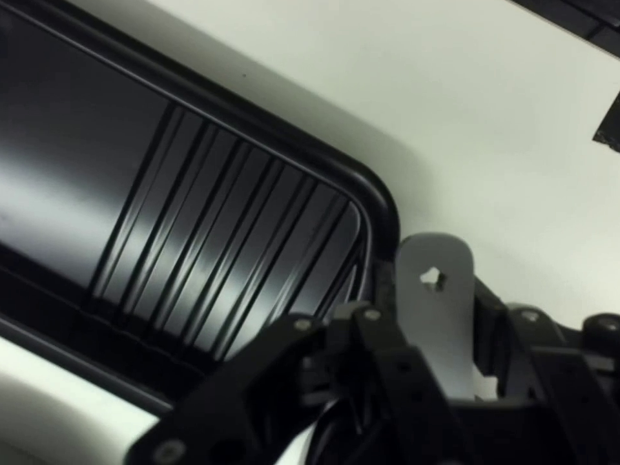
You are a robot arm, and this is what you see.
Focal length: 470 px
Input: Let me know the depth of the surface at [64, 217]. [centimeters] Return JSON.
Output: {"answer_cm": 25.0}
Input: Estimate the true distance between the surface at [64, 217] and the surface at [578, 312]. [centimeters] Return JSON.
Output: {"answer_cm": 26.5}
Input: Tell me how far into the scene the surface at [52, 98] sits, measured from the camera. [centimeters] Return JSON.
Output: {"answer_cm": 23.7}
